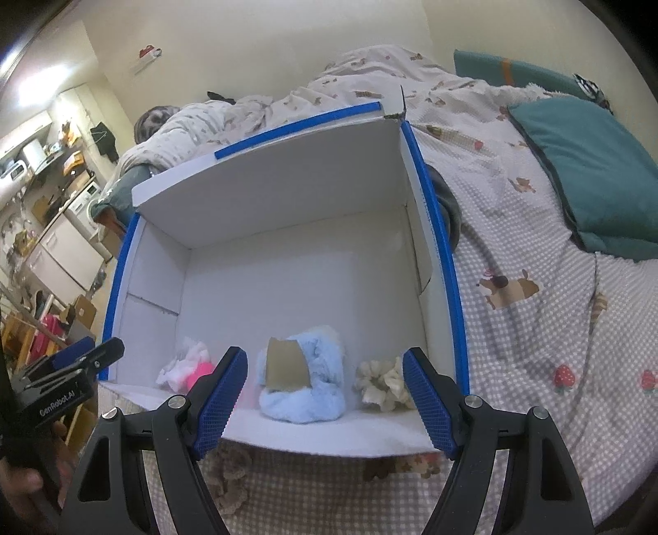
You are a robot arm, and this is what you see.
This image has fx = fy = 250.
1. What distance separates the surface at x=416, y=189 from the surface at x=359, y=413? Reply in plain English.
185 millimetres or so.
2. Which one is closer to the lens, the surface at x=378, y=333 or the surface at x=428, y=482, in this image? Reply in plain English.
Pretty sure it's the surface at x=428, y=482.
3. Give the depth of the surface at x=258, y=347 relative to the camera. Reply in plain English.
About 265 millimetres from the camera.
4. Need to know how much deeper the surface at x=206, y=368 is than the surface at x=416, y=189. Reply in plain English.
Depth difference is 81 millimetres.
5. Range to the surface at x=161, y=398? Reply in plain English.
That's 191 millimetres.
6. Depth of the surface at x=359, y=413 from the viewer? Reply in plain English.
Roughly 199 millimetres from the viewpoint.
